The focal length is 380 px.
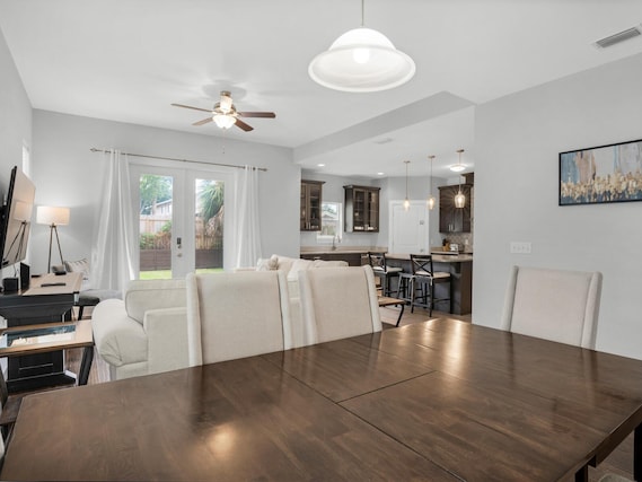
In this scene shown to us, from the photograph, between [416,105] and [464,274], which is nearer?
[416,105]

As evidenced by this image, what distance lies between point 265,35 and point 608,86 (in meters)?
2.76

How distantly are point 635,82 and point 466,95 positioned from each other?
51.5 inches

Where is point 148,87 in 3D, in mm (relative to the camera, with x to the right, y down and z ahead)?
(-1830, -1627, 4053)

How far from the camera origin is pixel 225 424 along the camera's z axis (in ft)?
3.03

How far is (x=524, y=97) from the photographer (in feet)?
11.8

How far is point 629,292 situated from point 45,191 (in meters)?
6.33

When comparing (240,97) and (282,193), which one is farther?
(282,193)

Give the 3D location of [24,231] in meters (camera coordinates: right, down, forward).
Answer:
(-2.68, -0.08, 3.46)

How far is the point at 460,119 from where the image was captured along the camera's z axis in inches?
170

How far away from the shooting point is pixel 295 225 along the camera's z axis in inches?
272

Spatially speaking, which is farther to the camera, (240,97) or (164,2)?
(240,97)

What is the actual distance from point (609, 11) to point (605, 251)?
5.75 ft

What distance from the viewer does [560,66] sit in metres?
3.10

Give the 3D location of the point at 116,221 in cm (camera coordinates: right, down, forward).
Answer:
(-282, -26, 529)

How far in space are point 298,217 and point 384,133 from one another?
2.52 m

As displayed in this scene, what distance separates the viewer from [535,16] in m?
2.46

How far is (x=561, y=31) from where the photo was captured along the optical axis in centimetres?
260

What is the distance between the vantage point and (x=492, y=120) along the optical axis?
152 inches

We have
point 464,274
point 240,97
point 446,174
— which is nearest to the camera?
point 240,97

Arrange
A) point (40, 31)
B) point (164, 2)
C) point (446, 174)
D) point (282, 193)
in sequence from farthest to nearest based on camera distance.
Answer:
point (446, 174)
point (282, 193)
point (40, 31)
point (164, 2)

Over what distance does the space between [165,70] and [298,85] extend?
1.28 metres

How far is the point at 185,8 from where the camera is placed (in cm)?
261
